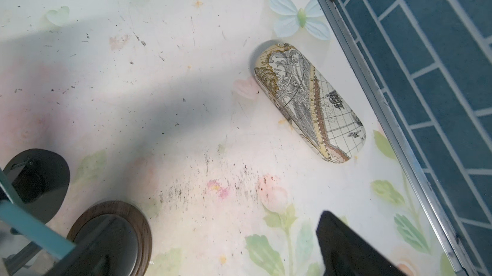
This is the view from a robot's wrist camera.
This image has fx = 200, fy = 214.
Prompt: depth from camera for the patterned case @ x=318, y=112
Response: Depth: 23.6 cm.

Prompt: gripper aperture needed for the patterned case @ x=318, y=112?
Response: It's about 6.4 cm across.

